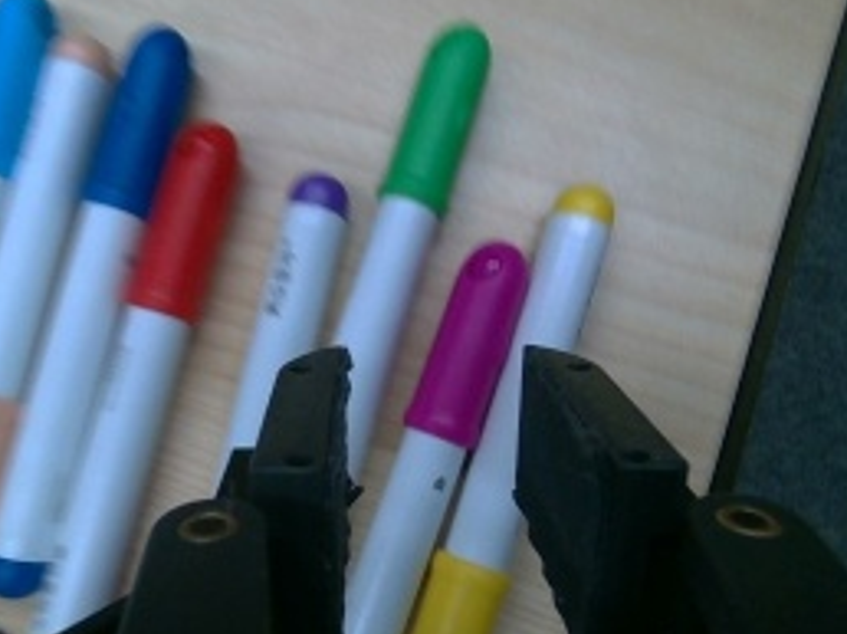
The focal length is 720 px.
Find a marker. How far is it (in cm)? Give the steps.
Pixel: (444, 415)
Opposite edges: (386, 490), (445, 510)
Apparent size = √((445 − 386)² + (510 − 490)²) = 62 px
True size ≈ 1.4 cm
Distance = focal length × true size ÷ apparent size = 720 × 1.4 ÷ 62 = 16.3 cm
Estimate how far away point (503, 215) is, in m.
0.18
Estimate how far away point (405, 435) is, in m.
0.16
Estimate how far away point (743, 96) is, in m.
0.18
